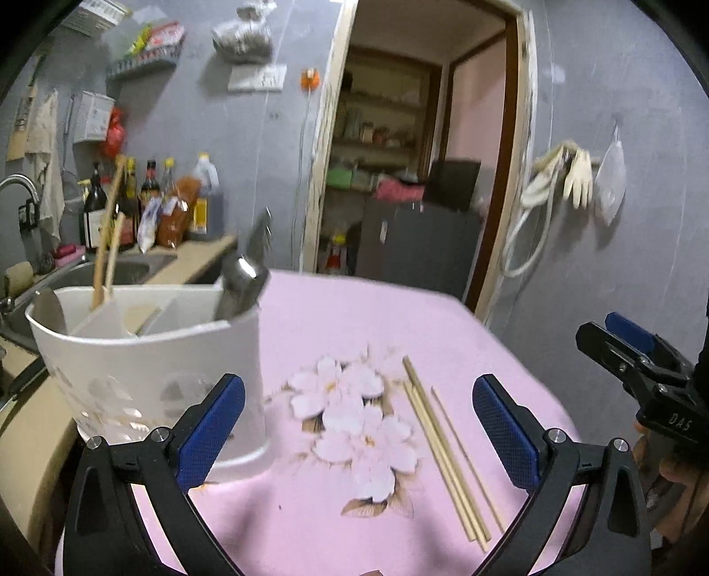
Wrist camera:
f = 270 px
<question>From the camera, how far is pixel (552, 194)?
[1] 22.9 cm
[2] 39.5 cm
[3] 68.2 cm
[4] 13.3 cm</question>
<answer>[3] 68.2 cm</answer>
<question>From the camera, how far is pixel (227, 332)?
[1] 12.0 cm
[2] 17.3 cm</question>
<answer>[1] 12.0 cm</answer>
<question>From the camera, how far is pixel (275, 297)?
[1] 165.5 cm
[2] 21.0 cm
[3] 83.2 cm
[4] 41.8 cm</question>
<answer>[4] 41.8 cm</answer>
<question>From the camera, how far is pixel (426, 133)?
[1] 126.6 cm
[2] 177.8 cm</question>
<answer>[2] 177.8 cm</answer>
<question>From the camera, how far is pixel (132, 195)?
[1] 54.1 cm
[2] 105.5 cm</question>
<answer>[1] 54.1 cm</answer>
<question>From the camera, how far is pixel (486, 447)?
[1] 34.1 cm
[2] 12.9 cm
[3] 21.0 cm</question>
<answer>[3] 21.0 cm</answer>
